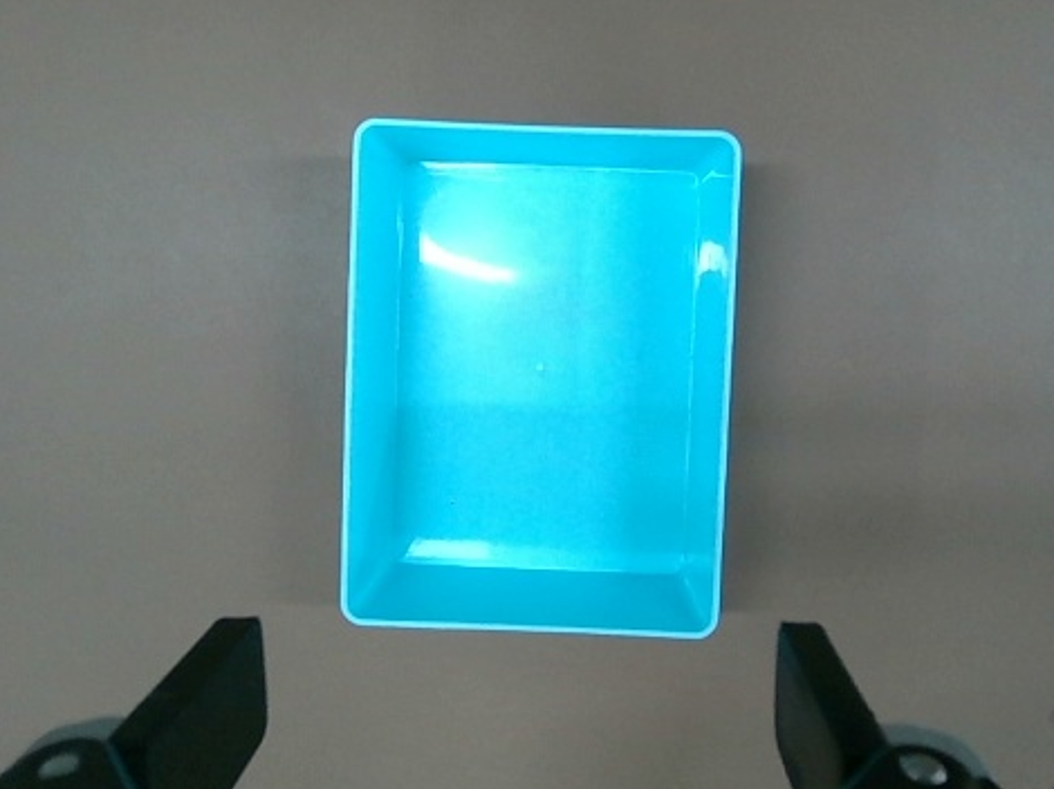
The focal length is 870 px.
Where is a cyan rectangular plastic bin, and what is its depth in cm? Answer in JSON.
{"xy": [546, 272], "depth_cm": 64.3}
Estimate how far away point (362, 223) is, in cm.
55.1
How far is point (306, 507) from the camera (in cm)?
65.0
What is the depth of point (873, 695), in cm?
65.7
